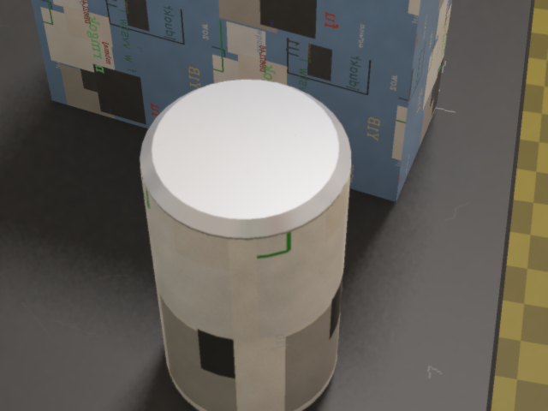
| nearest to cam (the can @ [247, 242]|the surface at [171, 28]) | can @ [247, 242] |
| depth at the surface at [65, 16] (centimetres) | 50.6 |
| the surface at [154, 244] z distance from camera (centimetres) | 38.8 |
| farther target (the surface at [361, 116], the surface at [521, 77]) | surface at [521, 77] |
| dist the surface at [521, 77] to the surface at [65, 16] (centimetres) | 21.3 |
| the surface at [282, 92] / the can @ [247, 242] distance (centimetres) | 5.7 |
